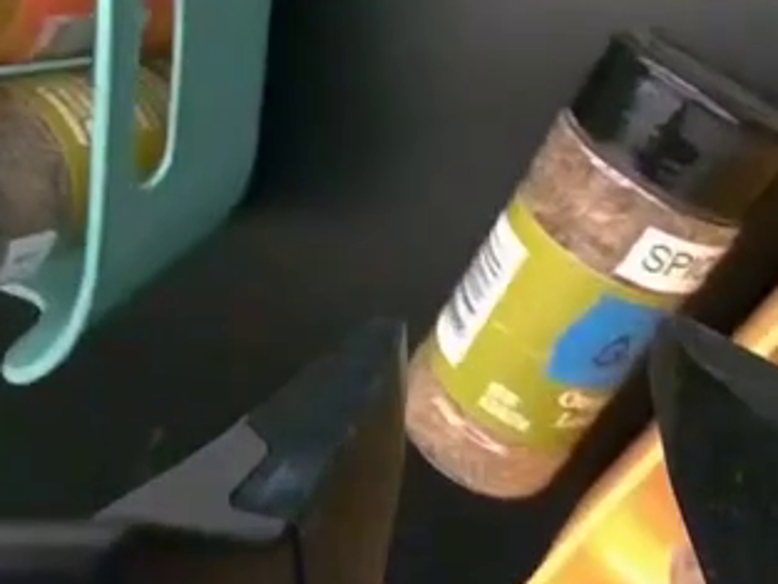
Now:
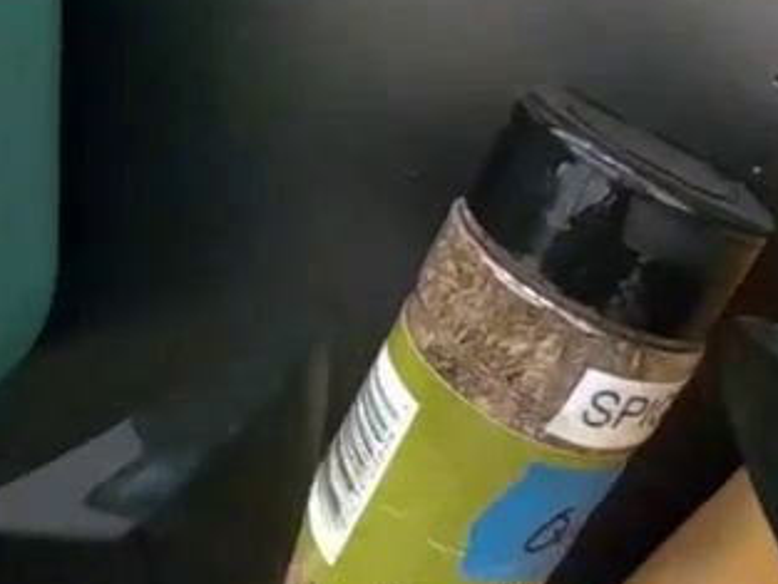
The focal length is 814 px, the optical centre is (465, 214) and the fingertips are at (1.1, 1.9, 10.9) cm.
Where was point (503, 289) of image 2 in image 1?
[596, 172]
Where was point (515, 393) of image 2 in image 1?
[598, 248]
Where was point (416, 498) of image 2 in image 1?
[519, 318]
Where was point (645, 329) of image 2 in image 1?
[699, 205]
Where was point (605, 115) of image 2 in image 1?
[680, 52]
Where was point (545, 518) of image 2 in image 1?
[610, 339]
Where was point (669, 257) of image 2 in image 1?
[722, 156]
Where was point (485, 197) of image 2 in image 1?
[586, 107]
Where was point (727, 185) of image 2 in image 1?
[770, 109]
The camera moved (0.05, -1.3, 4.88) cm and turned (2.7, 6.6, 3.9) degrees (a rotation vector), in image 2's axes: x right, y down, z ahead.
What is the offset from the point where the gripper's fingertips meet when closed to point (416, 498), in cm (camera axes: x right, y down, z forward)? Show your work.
Match in image 1: (519, 318)
Lens distortion: small
Corrected for the turn = (519, 318) rotated by (-2.7, -6.6, -3.9) degrees = (434, 356)
Disparity in y = 356 - 498 = -142 px
Pixels from centre = 356 - 214 = 142 px
Depth = (focal length * move down - pixels from centre * move ahead) / disparity = (814 * (-1.3) - 142 * 4.88) / (-142) = (-1058.2 - 692.96) / (-142) = -1751.16 / (-142) = 12.3 cm
Right of the camera = (x - centre x) * depth / focal length = (416 - 465) * 12.3 / 814 = -0.7 cm
Down from the camera = (y - centre y) * depth / focal length = (498 - 214) * 12.3 / 814 = 4.3 cm
From the fingertips = (right, down, depth) - fingertips = (-0.7, 4.3, 12.3) - (1.1, 1.9, 10.9) = (-1.8, 2.4, 1.4) cm
Between the fingers? no
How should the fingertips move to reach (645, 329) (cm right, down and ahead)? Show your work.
Match in image 1: (699, 205)
Lens distortion: small
Corrected for the turn = (699, 205) rotated by (-2.7, -6.6, -3.9) degrees = (601, 231)
Disparity in y = 231 - 329 = -98 px
Pixels from centre = 231 - 214 = 17 px
Depth = (focal length * move down - pixels from centre * move ahead) / disparity = (814 * (-1.3) - 17 * 4.88) / (-98) = (-1058.2 - 82.96) / (-98) = -1141.16 / (-98) = 11.6 cm
Right of the camera = (x - centre x) * depth / focal length = (645 - 465) * 11.6 / 814 = 2.6 cm
Down from the camera = (y - centre y) * depth / focal length = (329 - 214) * 11.6 / 814 = 1.6 cm
From the fingertips = (right, down, depth) - fingertips = (2.6, 1.6, 11.6) - (1.1, 1.9, 10.9) = (1.5, -0.3, 0.7) cm
Between the fingers? maybe
